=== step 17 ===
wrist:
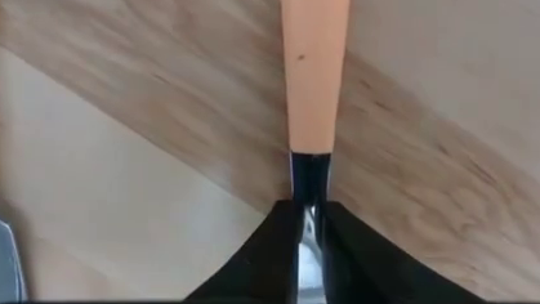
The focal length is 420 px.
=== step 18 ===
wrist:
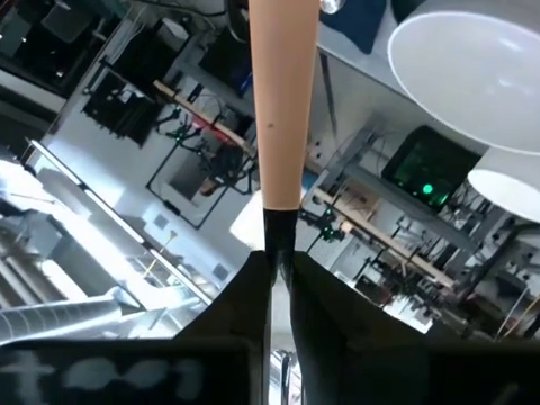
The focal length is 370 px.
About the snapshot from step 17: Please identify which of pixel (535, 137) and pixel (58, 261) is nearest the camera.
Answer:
Pixel (535, 137).
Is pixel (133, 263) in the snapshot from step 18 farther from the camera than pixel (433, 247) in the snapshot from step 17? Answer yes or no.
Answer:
Yes.
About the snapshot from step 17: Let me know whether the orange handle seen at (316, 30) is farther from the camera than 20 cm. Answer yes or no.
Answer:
No.
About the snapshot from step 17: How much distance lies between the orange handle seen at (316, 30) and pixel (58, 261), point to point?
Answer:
8.6 cm.
